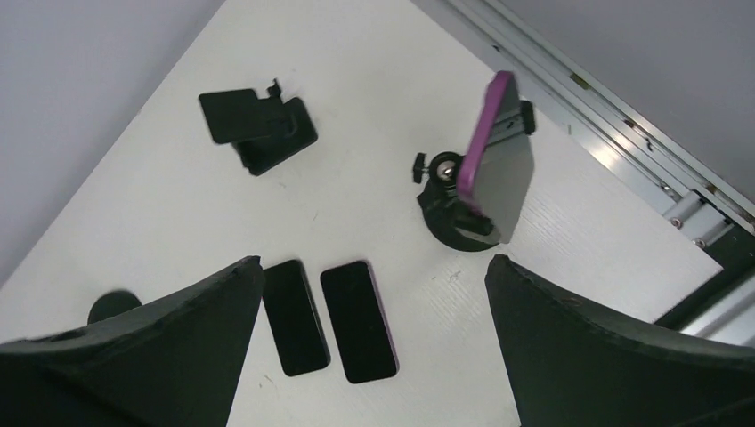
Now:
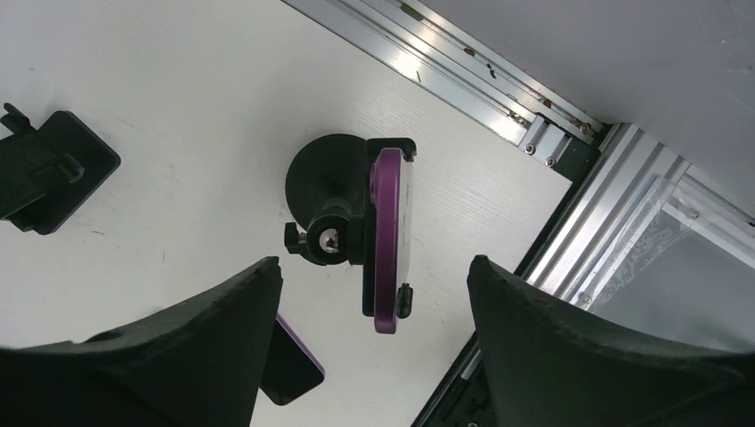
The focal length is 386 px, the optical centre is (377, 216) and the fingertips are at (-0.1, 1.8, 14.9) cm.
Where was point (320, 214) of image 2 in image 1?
[443, 150]
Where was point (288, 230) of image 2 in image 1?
[417, 160]
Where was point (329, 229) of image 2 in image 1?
[447, 161]
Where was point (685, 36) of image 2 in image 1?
out of view
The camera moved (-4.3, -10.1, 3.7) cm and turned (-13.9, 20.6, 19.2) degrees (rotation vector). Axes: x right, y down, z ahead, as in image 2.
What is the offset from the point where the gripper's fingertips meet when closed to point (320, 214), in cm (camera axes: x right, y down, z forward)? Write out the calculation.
Match in image 1: (443, 150)
Lens distortion: small
Corrected for the turn = (443, 150) rotated by (13.9, -20.6, -19.2) degrees = (259, 51)
Disparity in y = 51 − 214 = -163 px
Pixels from centre = 51 − 216 = -165 px
Depth = (focal length × move down − pixels from centre × move ahead) / disparity = (386 × (-10.1) − (-165) × 3.7) / (-163) = (-3898.6 − (-610.5)) / (-163) = -3288.1 / (-163) = 20.2 cm
Right of the camera = (x − centre x) × depth / focal length = (320 − 377) × 20.2 / 386 = -3.0 cm
Down from the camera = (y − centre y) × depth / focal length = (214 − 216) × 20.2 / 386 = -0.1 cm
Offset = (right, down, depth) − fingertips = (-3.0, -0.1, 20.2) − (-0.1, 1.8, 14.9) = (-2.9, -1.9, 5.3) cm
Would the fingertips close on that exact spot? no
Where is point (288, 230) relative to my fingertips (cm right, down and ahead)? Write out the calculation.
Match in image 1: (417, 160)
Lens distortion: small
Corrected for the turn = (417, 160) rotated by (13.9, -20.6, -19.2) degrees = (235, 69)
Disparity in y = 69 − 230 = -161 px
Pixels from centre = 69 − 216 = -147 px
Depth = (focal length × move down − pixels from centre × move ahead) / disparity = (386 × (-10.1) − (-147) × 3.7) / (-161) = (-3898.6 − (-543.9)) / (-161) = -3354.7 / (-161) = 20.8 cm
Right of the camera = (x − centre x) × depth / focal length = (288 − 377) × 20.8 / 386 = -4.8 cm
Down from the camera = (y − centre y) × depth / focal length = (230 − 216) × 20.8 / 386 = 0.8 cm
Offset = (right, down, depth) − fingertips = (-4.8, 0.8, 20.8) − (-0.1, 1.8, 14.9) = (-4.7, -1.0, 5.9) cm
Would the fingertips close on that exact spot? no
